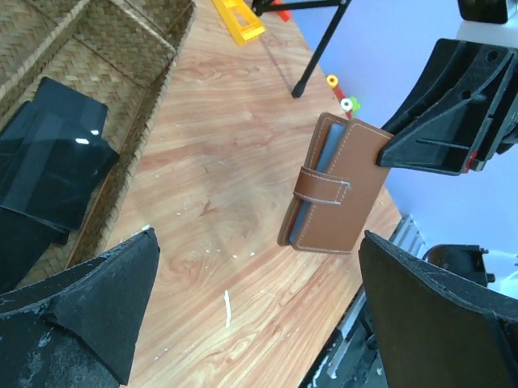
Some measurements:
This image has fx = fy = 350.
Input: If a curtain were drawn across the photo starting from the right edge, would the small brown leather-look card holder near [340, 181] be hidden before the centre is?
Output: yes
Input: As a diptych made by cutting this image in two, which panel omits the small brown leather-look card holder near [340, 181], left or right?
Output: left
